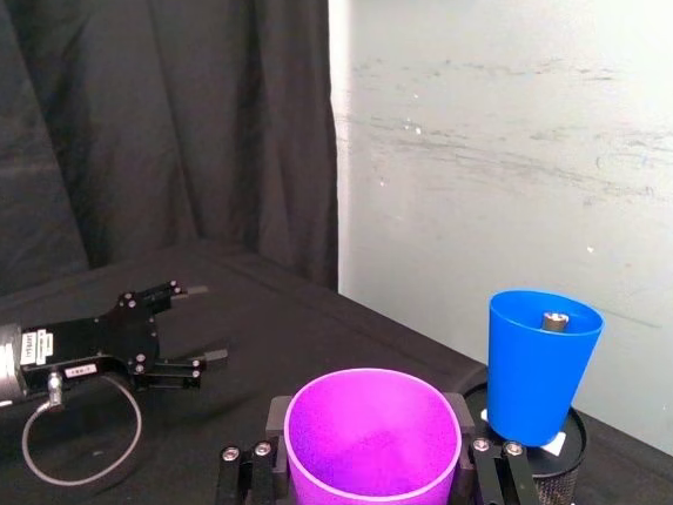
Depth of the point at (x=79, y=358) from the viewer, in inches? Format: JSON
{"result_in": 13.7}
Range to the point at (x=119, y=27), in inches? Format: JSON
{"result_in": 27.3}
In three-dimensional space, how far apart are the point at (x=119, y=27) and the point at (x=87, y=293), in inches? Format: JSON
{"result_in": 15.9}
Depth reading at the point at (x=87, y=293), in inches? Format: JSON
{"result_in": 27.4}
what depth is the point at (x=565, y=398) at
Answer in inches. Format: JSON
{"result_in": 10.4}
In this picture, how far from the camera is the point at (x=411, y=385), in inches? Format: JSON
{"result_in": 6.2}
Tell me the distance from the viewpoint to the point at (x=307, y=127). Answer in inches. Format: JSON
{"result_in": 36.0}
